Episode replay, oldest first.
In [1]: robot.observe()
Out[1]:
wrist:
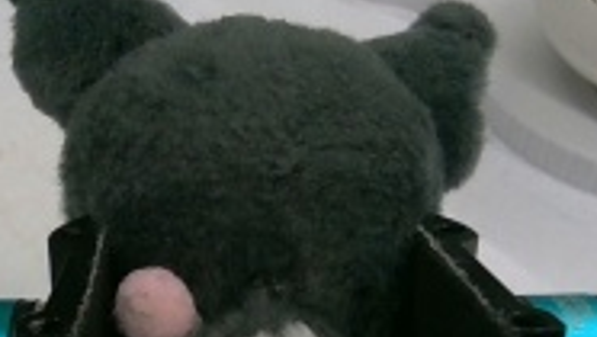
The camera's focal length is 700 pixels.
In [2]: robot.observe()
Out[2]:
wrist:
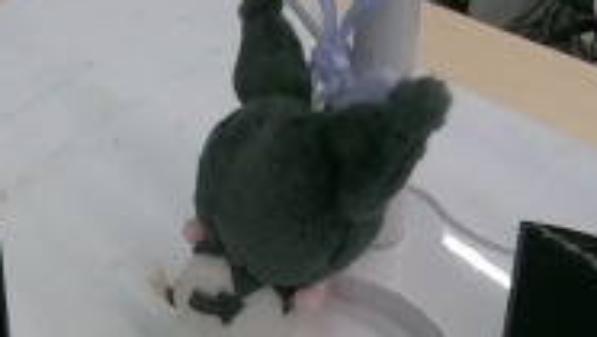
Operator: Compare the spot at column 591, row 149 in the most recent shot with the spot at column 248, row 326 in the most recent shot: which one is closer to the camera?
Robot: the spot at column 248, row 326 in the most recent shot
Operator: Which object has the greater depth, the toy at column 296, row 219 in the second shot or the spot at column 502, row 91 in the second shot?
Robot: Farther: the spot at column 502, row 91 in the second shot
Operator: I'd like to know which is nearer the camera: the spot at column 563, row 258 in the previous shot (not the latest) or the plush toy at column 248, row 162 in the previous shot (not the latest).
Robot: The plush toy at column 248, row 162 in the previous shot (not the latest), by the look of it.
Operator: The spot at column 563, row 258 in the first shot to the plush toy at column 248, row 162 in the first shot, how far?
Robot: roughly 208 millimeters
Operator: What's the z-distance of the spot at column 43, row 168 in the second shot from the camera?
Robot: Close to 354 millimeters.
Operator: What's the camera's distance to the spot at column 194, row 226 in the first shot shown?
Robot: Roughly 77 millimeters.
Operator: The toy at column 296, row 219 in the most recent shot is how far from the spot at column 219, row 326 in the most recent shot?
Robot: ~51 millimeters
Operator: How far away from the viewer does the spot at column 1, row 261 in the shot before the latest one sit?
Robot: The depth is 264 millimeters.
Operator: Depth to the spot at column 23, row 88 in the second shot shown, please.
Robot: It's roughly 411 millimeters from the lens.
